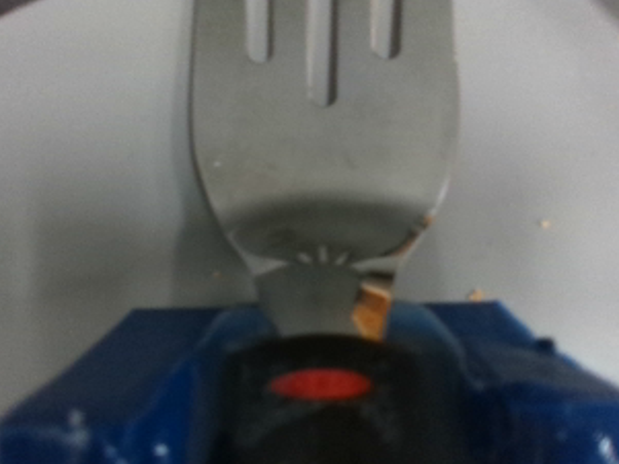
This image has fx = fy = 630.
Depth of the point at (33, 87) from the viewer? Measure in meters. Answer in JSON.
Answer:
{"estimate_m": 0.105}
The point at (330, 85) to the point at (328, 272), how far? Measure in meters. Answer in JSON.
Answer:
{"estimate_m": 0.033}
How distant is the point at (603, 48) from the point at (33, 87)? Measure in meters. Answer in JSON.
Answer:
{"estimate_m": 0.094}
depth from camera for the point at (95, 179)
Measure in meters. Answer in JSON.
Answer:
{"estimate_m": 0.102}
Judging from the image, how far is the point at (95, 179) from the point at (208, 241)? Measure in meters. Answer in JSON.
Answer:
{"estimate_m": 0.021}
How far away does the point at (451, 241) sit from the point where this was shot? Measure in meters. Answer in JSON.
Answer:
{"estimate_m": 0.099}
